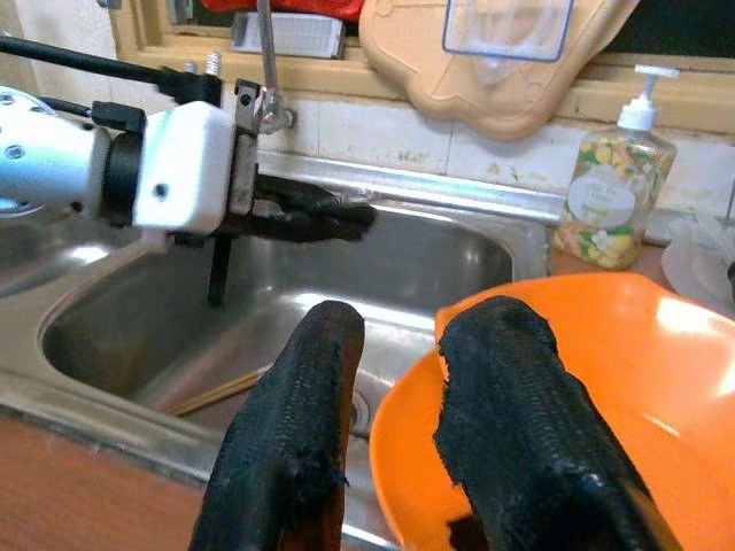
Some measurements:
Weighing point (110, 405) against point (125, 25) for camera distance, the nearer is point (110, 405).
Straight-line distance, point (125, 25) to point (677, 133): 760mm.
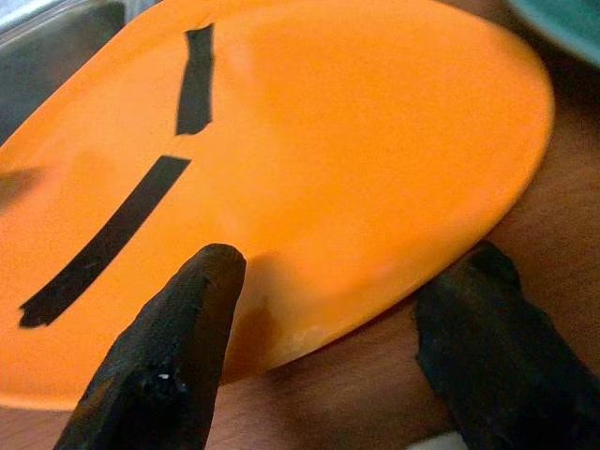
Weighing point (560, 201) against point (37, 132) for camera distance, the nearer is point (560, 201).
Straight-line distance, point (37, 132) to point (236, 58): 124mm.
